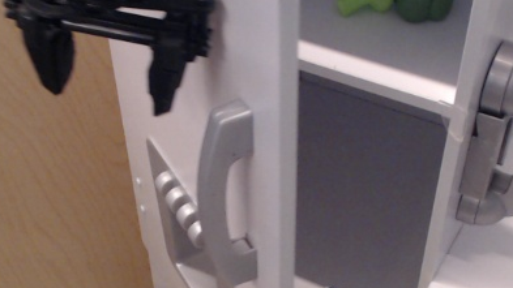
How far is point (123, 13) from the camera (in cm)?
38.5
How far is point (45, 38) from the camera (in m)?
0.38
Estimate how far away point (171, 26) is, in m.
0.37
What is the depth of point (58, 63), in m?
0.40
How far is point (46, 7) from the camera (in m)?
0.38
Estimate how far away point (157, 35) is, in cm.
37.7
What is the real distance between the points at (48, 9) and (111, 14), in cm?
3.0
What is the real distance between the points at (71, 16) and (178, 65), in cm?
5.7
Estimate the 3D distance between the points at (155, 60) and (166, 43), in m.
0.01
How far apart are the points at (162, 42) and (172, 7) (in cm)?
1.8
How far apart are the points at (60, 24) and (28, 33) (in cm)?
1.6
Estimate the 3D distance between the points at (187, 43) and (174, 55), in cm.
1.0
